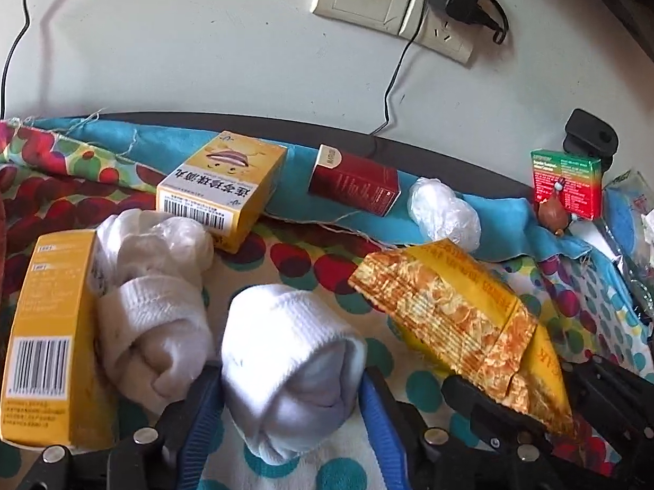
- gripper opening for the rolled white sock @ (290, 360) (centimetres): 5
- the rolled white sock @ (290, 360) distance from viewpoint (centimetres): 9
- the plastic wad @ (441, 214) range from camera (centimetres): 20
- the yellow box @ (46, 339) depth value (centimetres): 9
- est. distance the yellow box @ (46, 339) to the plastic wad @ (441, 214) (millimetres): 226
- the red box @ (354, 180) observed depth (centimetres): 21
